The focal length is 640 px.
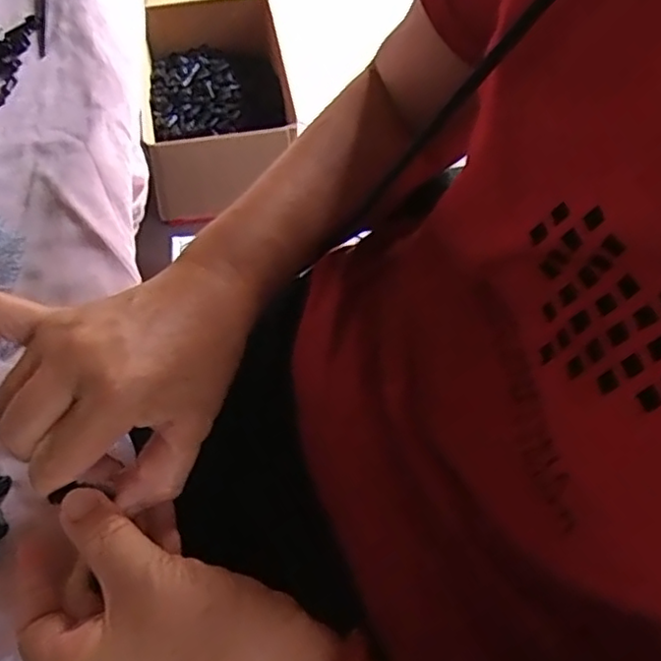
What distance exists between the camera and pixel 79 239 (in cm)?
41.8

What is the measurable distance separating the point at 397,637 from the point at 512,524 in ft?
0.243

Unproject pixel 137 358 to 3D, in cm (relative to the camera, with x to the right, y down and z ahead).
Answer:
(-8.3, 1.2, 26.8)

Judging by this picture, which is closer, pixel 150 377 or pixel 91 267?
pixel 150 377

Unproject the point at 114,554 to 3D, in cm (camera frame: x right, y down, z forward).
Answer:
(-8.8, 9.1, 25.5)

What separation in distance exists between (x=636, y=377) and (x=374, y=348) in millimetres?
159

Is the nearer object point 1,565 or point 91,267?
point 1,565

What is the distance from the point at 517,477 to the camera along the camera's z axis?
0.884 ft

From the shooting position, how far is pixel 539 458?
253 mm

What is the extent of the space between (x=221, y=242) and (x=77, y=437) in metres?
0.126

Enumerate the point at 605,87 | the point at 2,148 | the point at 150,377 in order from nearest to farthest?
1. the point at 605,87
2. the point at 150,377
3. the point at 2,148

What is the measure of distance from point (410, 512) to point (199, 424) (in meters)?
0.110

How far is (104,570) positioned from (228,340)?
11.1 cm

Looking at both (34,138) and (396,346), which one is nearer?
(396,346)

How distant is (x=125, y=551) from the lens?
255 millimetres

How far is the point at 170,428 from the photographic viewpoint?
284 millimetres

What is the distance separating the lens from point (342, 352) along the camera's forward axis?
14.63 inches

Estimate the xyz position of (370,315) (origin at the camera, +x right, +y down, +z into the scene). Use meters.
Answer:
(0.022, -0.009, 0.366)

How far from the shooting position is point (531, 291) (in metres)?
0.255

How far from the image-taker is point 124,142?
1.604 ft

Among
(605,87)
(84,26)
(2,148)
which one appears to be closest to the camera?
(605,87)

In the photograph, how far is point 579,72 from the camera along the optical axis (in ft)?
0.721

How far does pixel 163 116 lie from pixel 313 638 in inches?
40.06
